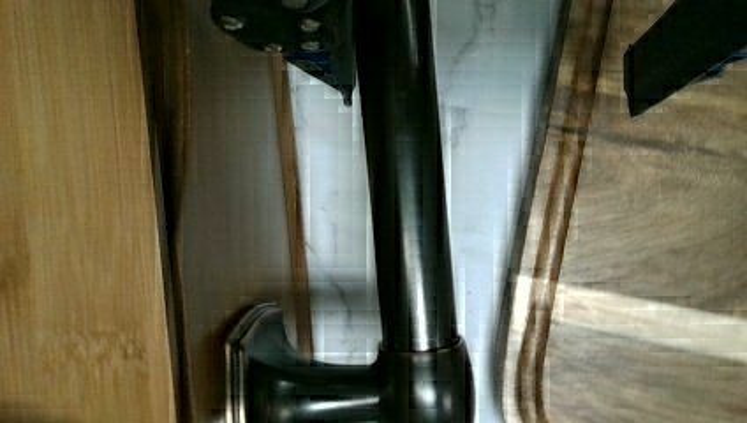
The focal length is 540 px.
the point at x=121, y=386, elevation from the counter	13 centimeters.
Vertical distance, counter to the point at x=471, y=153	0 centimeters.
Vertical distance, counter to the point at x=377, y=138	8 centimeters.
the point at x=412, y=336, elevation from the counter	8 centimeters.
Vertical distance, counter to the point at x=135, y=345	13 centimeters.
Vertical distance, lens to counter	23 centimeters.
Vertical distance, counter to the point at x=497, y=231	0 centimeters.
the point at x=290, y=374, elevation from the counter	8 centimeters.
